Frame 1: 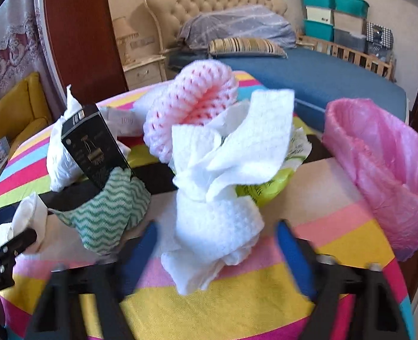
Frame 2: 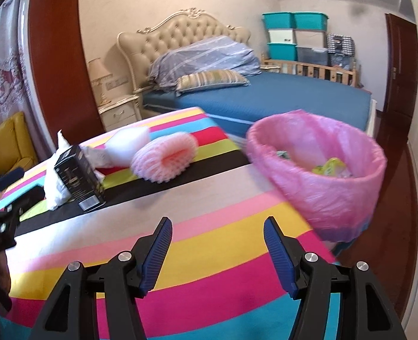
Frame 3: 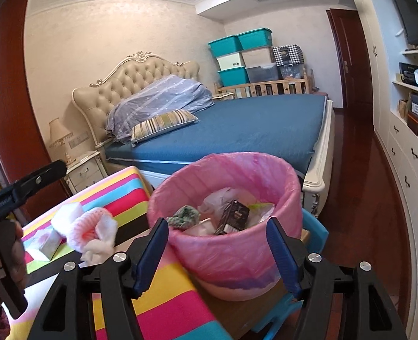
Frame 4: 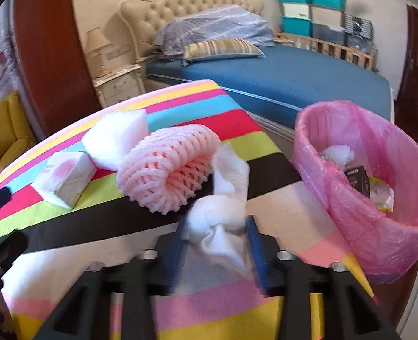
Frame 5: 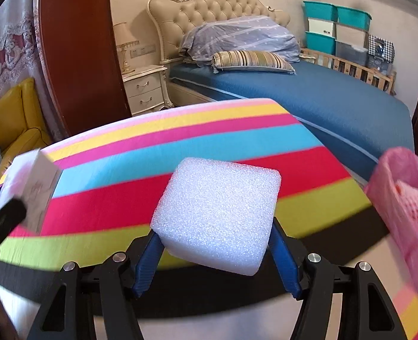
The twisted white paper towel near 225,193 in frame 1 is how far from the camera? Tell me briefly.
Estimated at 8.5 centimetres.

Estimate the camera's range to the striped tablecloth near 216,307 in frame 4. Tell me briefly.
About 9.5 centimetres from the camera.

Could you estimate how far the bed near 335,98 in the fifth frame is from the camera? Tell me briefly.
Approximately 71.4 centimetres.

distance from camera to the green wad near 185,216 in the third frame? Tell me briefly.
Approximately 30.8 centimetres.

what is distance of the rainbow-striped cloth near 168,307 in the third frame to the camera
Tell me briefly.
The rainbow-striped cloth near 168,307 in the third frame sits about 14.6 centimetres away.

